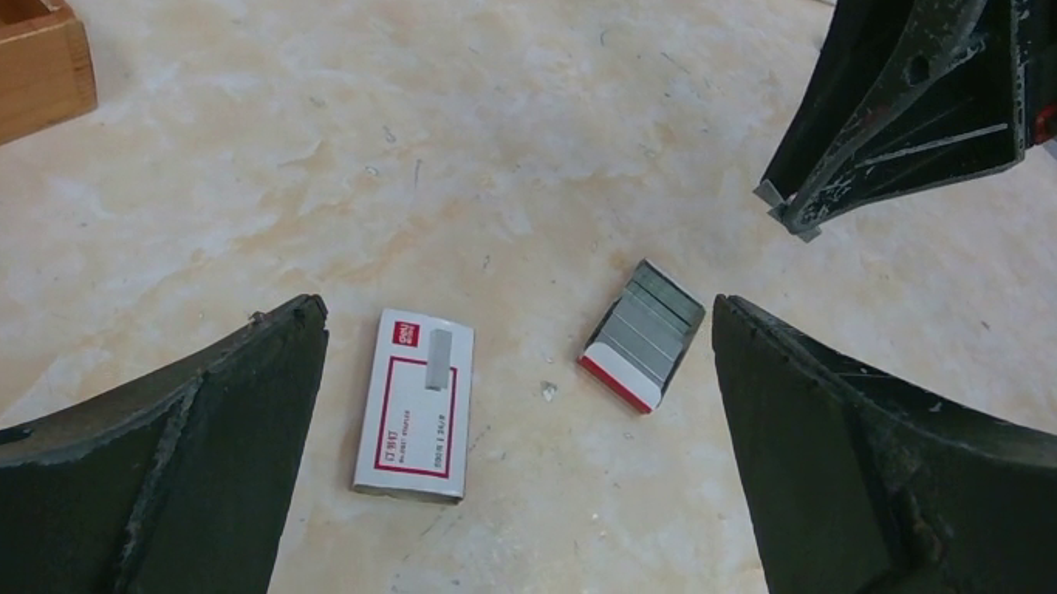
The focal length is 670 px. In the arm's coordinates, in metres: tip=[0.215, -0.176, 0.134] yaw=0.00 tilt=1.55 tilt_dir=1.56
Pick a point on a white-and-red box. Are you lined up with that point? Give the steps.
White-and-red box: at (417, 407)
Where the gripper would land if lowered vertically: (407, 470)
Error right in the image ≈ 0.001 m
Error up in the image ≈ 0.023 m
Image right, in the arm's axes = (cos(yaw), sin(yaw)) = (cos(0.00), sin(0.00)) = (1.000, 0.000)
Image up, in the arm's axes = (-sin(yaw), cos(yaw)) = (0.000, 1.000)
Move = error right × image right + error up × image up = 0.001 × (1.000, 0.000) + 0.023 × (0.000, 1.000) = (0.001, 0.023) m
New position = tip + move = (0.215, -0.176) + (0.001, 0.023) = (0.216, -0.153) m
Length of the move = √(0.001² + 0.023²) = 0.023 m
Lined up (within 0.02 m)? 0.023 ≥ 0.02, so no
